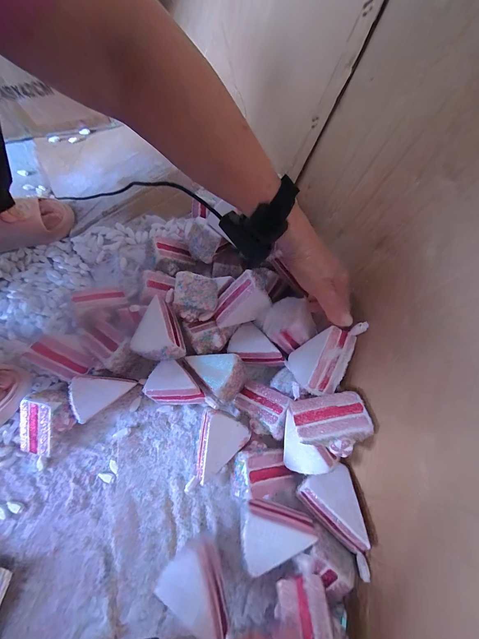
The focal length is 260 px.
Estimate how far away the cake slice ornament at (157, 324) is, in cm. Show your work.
Endpoints: (157, 295), (157, 361)
Real span ≈ 9.7 cm
Span in pixels = 361 − 295 = 66 px
Distance from the camera = focal length × real span / span in pixels = 260 × 9.7 / 66 = 38.2 cm
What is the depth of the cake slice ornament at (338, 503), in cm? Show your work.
Endpoints: (337, 463), (365, 552)
Real span ≈ 12.4 cm
Span in pixels = √((365 − 337)² + (552 − 463)²) = 93 px
Distance from the camera = focal length × real span / span in pixels = 260 × 12.4 / 93 = 34.7 cm
